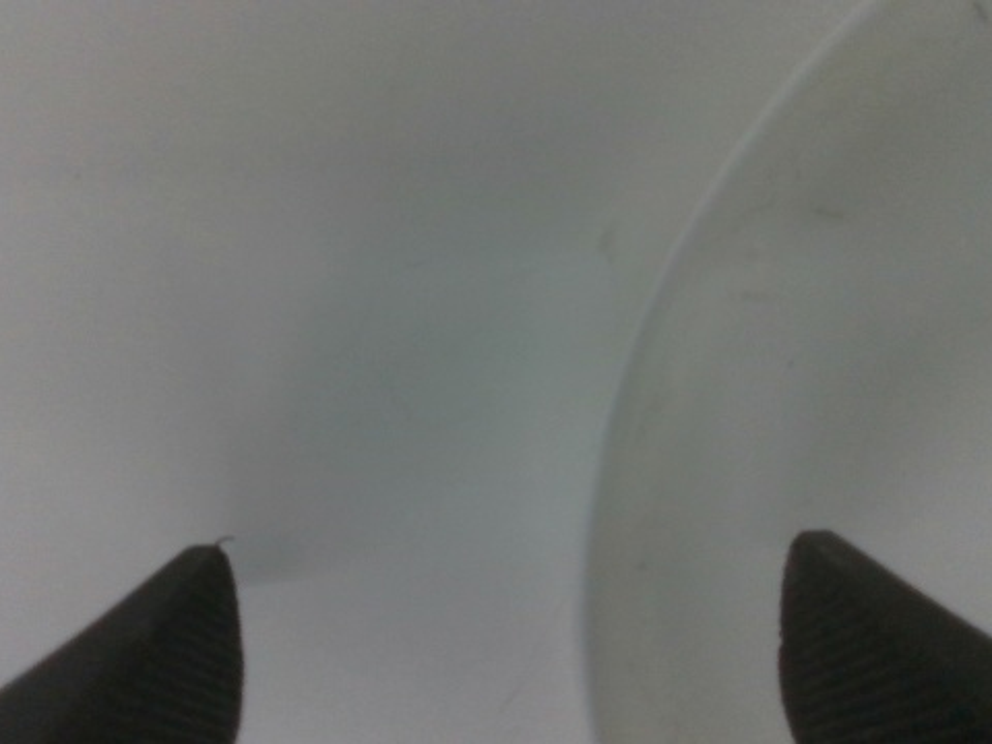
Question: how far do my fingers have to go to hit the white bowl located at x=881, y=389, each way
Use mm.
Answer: right by 54; up by 21; forward by 26

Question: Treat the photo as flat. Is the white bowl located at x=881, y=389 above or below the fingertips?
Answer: above

